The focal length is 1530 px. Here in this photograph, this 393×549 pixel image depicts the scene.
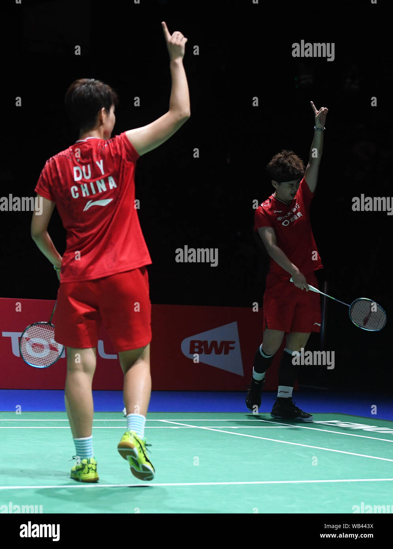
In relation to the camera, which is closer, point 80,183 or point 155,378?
point 80,183

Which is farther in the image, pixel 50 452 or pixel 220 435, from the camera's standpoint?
pixel 220 435

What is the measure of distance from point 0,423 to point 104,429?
80cm

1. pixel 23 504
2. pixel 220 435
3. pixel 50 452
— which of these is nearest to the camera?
pixel 23 504

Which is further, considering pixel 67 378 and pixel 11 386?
pixel 11 386

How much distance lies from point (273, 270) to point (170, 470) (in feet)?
16.5

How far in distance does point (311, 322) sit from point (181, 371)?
5.78 m

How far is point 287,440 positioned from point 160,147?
51.6 ft

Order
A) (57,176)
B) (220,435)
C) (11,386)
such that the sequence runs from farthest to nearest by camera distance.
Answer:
(11,386) → (220,435) → (57,176)

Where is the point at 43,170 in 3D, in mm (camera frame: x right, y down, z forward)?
(-647, -439, 6473)

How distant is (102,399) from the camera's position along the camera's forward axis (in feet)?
49.9

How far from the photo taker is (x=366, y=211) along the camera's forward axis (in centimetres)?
2561

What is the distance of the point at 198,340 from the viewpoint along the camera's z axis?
1769 centimetres

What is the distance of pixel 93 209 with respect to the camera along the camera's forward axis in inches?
243

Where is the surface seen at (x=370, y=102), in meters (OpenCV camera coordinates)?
(2.82, -2.79, 24.84)

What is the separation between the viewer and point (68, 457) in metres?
7.81

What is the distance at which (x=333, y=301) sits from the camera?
2511 centimetres

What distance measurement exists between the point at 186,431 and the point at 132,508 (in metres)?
5.12

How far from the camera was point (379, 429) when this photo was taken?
11187 mm

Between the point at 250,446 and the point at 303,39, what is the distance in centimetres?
1479

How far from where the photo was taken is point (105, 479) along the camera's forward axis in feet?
21.2

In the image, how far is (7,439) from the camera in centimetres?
909

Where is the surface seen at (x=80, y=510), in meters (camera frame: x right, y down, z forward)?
(-0.39, 0.79, 5.14)
